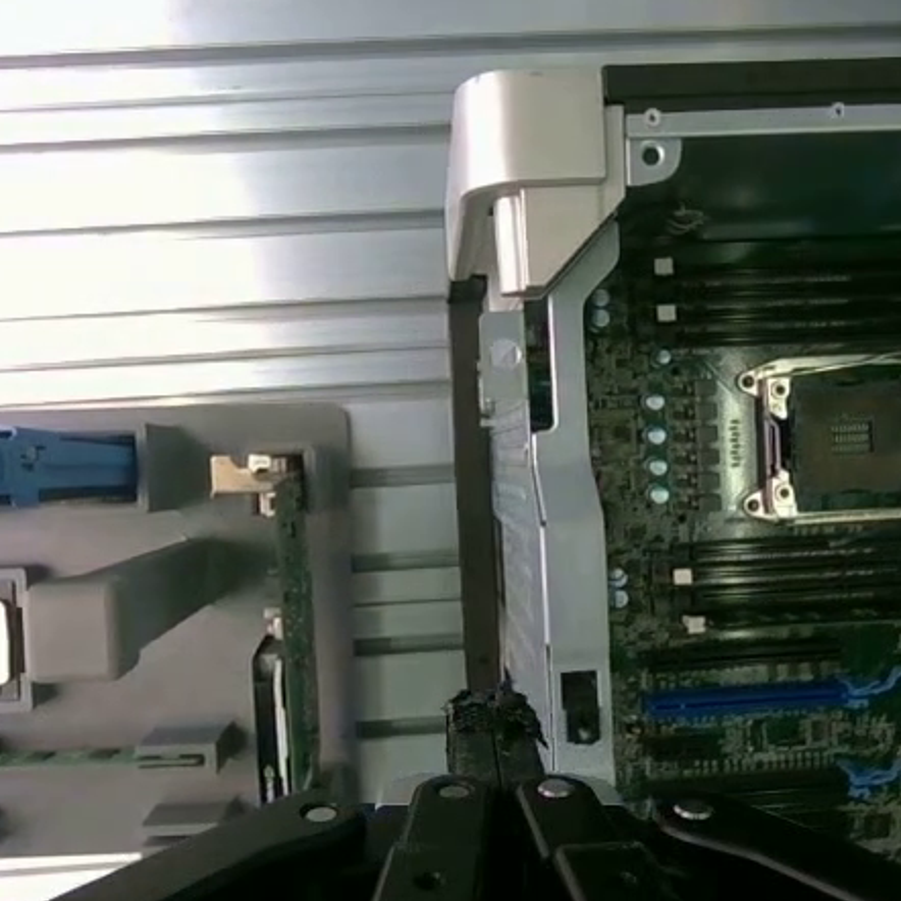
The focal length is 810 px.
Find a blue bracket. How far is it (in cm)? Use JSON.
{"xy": [23, 467], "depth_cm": 24.1}
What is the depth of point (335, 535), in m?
0.374
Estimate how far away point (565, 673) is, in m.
0.212
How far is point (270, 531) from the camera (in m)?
0.371
